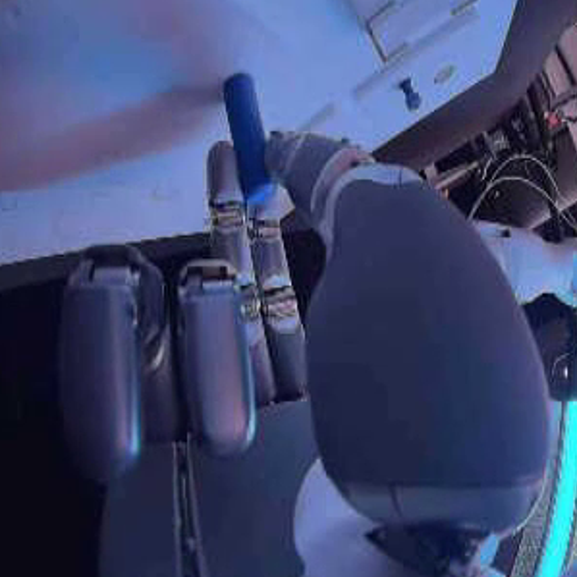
<question>What's the depth of the spot at pixel 153,149 in this frame? Round it.</question>
<answer>0.14 meters</answer>
<question>When you look at this photo, can you tell me which of the two, the spot at pixel 145,157 or the spot at pixel 105,76, is positioned farther away from the camera that took it?</question>
<answer>the spot at pixel 145,157</answer>
<question>Please report the distance between the lens and the spot at pixel 170,14. Round it.</question>
<answer>0.07 meters</answer>
<question>Range to the spot at pixel 151,85? Round it.</question>
<answer>0.10 meters</answer>
<question>Estimate how far from the lens the spot at pixel 124,51 is. Round it.</question>
<answer>0.08 meters</answer>
<question>Estimate the distance that separates the spot at pixel 124,51 and the spot at pixel 170,14. Round it.</question>
<answer>0.02 meters</answer>
<question>Check whether the distance from the camera to the spot at pixel 122,37 is below 0.05 meters. (Y/N)</question>
<answer>N</answer>
<question>Roughly how far is the spot at pixel 145,157 from the spot at pixel 151,85 in the actual scene? Round it.</question>
<answer>0.05 meters</answer>
